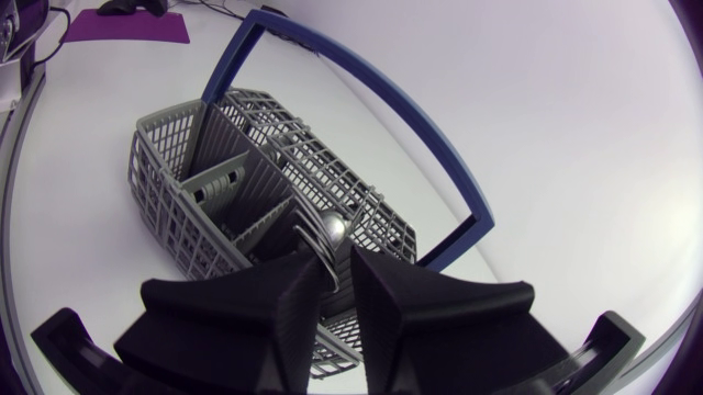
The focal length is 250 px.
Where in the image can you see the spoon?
[333,228]

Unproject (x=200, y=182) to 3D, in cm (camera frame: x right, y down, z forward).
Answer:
(-9.7, -0.1, 15.3)

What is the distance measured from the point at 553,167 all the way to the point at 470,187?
0.623m

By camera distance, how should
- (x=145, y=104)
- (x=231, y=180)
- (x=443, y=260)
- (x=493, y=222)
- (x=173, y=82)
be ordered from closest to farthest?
(x=493, y=222), (x=443, y=260), (x=231, y=180), (x=145, y=104), (x=173, y=82)

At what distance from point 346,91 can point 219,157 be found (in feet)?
2.293

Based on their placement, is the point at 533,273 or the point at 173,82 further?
the point at 533,273

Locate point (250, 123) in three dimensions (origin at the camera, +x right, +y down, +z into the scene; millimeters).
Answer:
(-74, -50, 191)

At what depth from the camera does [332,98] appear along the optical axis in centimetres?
69.5

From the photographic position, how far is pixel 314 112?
56.4 cm

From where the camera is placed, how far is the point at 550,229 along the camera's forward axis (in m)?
0.509

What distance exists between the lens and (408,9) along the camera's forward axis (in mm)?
669

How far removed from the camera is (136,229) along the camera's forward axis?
0.180 metres

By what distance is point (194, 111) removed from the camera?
176mm

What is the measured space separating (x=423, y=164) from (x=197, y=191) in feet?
2.239

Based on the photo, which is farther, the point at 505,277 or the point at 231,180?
the point at 505,277

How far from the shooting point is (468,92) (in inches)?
24.23

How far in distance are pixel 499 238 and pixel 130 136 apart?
2.795ft

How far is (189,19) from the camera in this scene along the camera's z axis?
520 millimetres
